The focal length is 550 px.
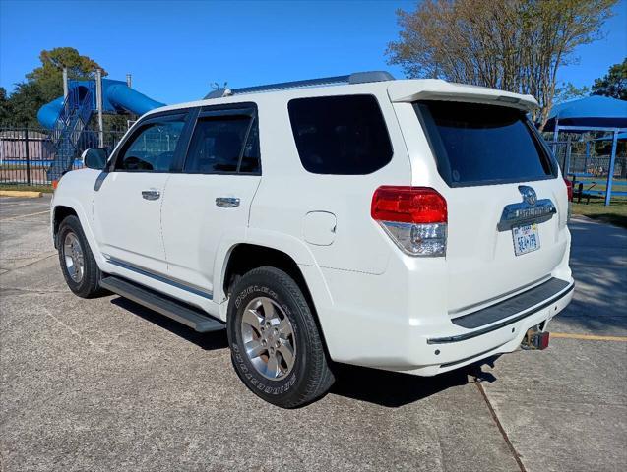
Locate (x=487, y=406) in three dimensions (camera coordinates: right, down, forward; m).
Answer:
(1.14, 1.12, 3.62)

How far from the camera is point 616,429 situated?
11.0 feet

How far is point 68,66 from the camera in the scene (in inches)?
3123

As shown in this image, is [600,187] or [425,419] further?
[600,187]

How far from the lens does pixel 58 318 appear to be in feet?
17.1

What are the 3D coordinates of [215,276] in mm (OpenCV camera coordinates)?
(-684, 284, 3830)

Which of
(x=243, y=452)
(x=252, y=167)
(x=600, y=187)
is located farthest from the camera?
(x=600, y=187)

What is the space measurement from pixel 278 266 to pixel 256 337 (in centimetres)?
52

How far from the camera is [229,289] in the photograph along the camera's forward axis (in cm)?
388

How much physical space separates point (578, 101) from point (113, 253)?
18221 mm

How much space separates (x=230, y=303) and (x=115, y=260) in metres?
1.89

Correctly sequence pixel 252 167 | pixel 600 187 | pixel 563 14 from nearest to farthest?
1. pixel 252 167
2. pixel 563 14
3. pixel 600 187

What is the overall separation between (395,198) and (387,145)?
330 millimetres

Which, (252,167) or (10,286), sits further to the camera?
(10,286)

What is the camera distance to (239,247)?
367cm

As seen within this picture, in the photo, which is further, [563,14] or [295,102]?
[563,14]

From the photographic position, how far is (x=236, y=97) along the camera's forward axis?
3.96 metres

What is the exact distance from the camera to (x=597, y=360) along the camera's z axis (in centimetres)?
446

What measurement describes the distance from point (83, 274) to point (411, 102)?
4109mm

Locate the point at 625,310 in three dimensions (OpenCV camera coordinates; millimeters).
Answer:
(3304, 787, 5840)

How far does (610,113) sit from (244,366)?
18103 millimetres

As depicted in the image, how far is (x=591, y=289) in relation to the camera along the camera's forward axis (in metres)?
6.64

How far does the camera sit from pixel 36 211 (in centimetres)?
1294
